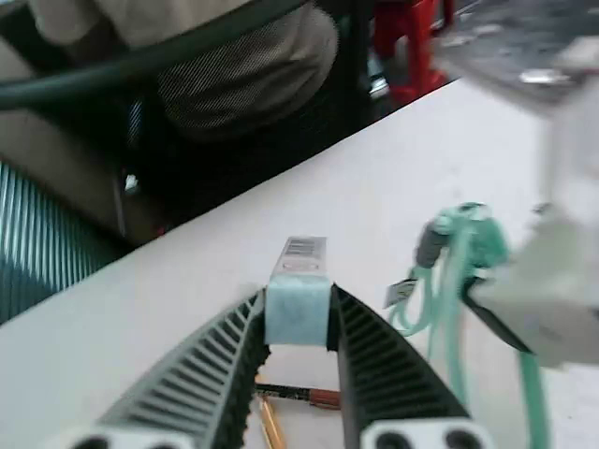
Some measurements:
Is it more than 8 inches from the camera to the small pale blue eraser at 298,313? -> No.
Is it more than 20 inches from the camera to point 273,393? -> No.
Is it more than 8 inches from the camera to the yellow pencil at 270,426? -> Yes.
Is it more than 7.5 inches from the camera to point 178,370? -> No.
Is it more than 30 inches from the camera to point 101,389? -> No.
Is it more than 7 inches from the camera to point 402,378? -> No.
